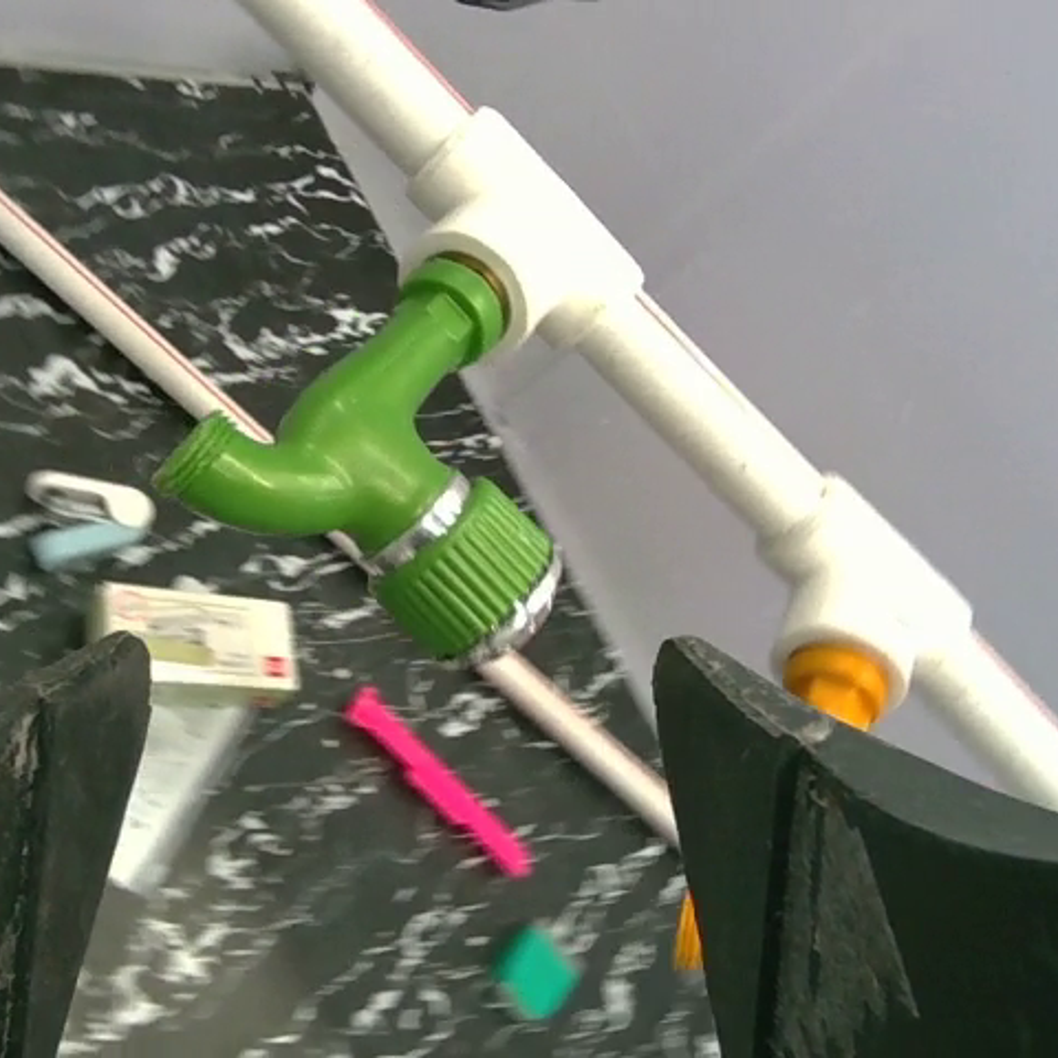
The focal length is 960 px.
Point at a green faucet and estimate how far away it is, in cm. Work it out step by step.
Position in the image: (362, 463)
Edge pixels: (317, 376), (509, 647)
Size in the image = √((509 − 317)² + (647 − 376)²) = 332 px
True size ≈ 7.2 cm
Depth = focal length × true size / size in the image = 960 × 7.2 / 332 = 20.8 cm
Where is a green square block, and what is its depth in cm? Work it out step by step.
Position in the image: (534, 970)
Edge pixels: (504, 945), (563, 1004)
Size in the image = √((563 − 504)² + (1004 − 945)²) = 83 px
True size ≈ 5.2 cm
Depth = focal length × true size / size in the image = 960 × 5.2 / 83 = 60.1 cm
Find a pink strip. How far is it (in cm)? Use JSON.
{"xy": [439, 781], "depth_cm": 61.9}
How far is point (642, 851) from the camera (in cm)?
71.5
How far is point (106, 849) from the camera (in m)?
0.132
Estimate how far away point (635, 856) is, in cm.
70.8
